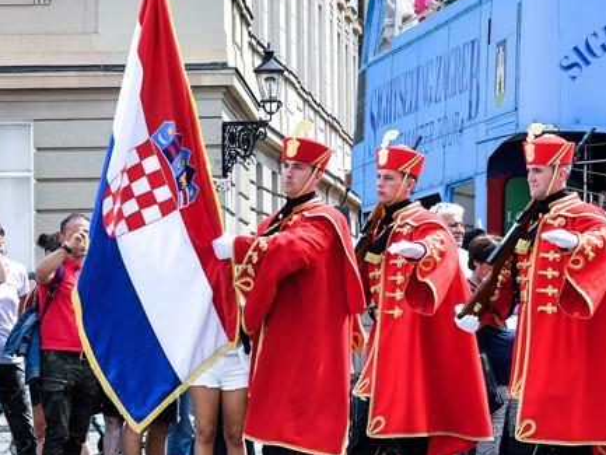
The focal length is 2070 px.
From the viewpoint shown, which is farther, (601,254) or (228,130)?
(228,130)

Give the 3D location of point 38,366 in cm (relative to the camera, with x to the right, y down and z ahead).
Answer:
(-148, 78, 1166)

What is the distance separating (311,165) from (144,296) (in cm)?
113

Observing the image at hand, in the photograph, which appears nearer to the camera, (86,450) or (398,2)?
(86,450)

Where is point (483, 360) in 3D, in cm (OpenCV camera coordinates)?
(101, 74, 1161)

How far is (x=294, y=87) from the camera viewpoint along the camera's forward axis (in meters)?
34.4

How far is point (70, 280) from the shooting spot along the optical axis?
11624mm

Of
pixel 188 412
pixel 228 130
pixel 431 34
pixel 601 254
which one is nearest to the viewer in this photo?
pixel 601 254

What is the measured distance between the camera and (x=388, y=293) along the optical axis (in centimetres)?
987

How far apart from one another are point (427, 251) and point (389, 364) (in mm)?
620

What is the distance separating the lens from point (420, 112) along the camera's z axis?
1557 centimetres

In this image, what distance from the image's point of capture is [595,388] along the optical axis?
9.21m

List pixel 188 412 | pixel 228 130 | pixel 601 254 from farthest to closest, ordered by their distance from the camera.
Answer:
pixel 228 130 > pixel 188 412 > pixel 601 254

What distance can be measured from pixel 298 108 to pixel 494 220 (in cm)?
2196

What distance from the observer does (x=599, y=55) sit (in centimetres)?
1209

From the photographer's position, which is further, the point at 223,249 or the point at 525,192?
the point at 525,192

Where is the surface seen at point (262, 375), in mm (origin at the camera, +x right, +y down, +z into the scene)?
(-182, 664, 9307)

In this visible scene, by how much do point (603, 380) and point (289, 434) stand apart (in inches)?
56.2

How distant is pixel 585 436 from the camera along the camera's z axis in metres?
9.14

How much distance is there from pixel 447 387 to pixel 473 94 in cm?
412

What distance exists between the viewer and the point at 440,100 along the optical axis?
1477 cm

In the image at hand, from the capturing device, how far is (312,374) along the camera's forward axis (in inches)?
363

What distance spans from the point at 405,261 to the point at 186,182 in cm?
114
